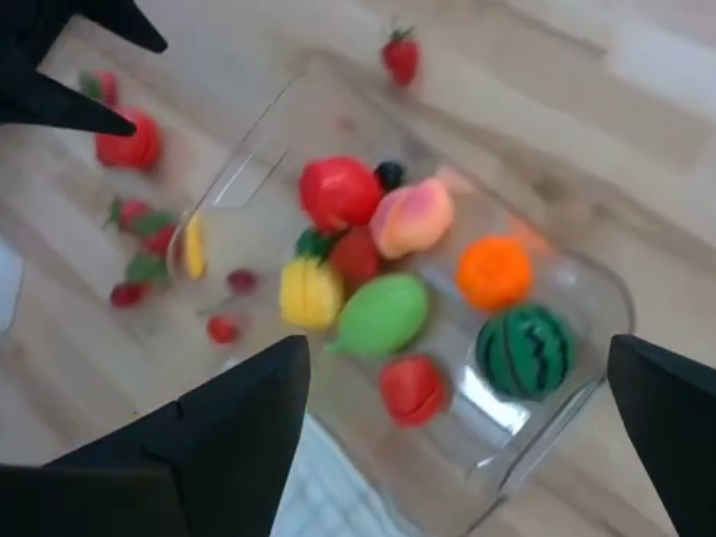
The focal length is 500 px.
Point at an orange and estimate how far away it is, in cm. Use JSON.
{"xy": [493, 271], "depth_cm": 32.4}
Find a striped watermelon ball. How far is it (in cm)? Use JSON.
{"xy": [528, 350], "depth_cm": 29.0}
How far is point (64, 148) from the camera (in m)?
0.503
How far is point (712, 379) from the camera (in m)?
0.082
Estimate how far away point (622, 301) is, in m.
0.339
